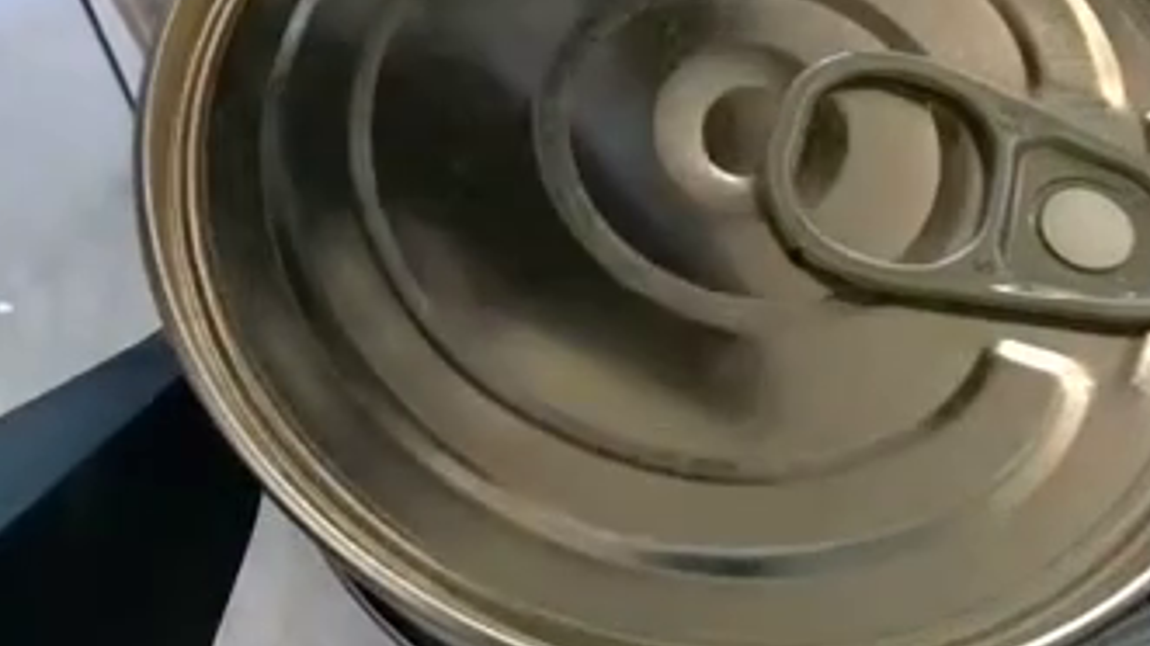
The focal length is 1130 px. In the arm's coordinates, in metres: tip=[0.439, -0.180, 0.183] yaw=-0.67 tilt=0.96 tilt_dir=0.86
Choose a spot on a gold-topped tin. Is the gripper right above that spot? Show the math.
Gold-topped tin: at (720, 203)
Where the gripper would land: (705, 361)
Offset right in the image ~ -0.004 m
Offset up in the image ~ -0.003 m
Image right, in the arm's axes = (cos(yaw), sin(yaw)) = (cos(-0.67), sin(-0.67)) = (0.784, -0.621)
Image up, in the arm's axes = (-sin(yaw), cos(yaw)) = (0.621, 0.784)
Move = offset right * image right + offset up * image up = -0.004 * (0.784, -0.621) + (-0.003) * (0.621, 0.784) = (-0.005, 0.000) m
Goal = tip + move = (0.439, -0.180) + (-0.005, 0.000) = (0.434, -0.180) m
Distance to move = sqrt((-0.005)**2 + 0.000**2) = 0.005 m
Lined up (within 0.02 m)? 0.005 < 0.02, so yes
